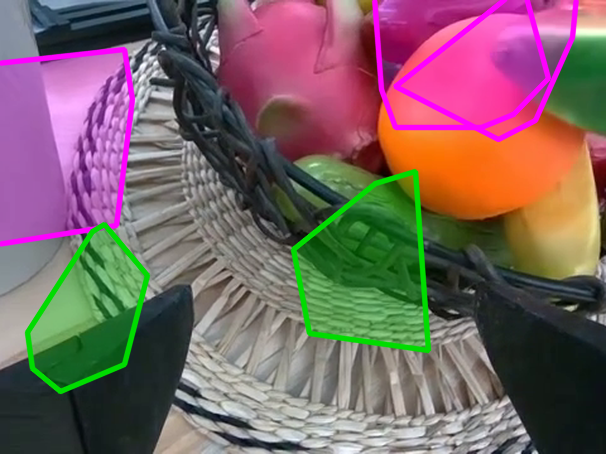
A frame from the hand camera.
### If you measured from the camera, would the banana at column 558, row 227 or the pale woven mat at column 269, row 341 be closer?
banana

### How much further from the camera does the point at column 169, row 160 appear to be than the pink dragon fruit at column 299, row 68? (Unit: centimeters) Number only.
7.9

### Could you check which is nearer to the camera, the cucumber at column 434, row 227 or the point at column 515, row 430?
cucumber at column 434, row 227

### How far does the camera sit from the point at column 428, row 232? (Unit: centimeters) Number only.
16.7

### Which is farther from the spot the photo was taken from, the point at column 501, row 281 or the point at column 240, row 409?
point at column 240, row 409

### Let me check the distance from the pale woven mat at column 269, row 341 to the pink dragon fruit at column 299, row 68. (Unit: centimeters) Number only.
13.1

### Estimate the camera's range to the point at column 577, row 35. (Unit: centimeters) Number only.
10.9

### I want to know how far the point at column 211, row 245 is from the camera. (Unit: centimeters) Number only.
22.9

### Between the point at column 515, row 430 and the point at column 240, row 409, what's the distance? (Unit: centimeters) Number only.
13.7

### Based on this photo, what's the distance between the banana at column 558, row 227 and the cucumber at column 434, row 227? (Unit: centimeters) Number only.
4.7

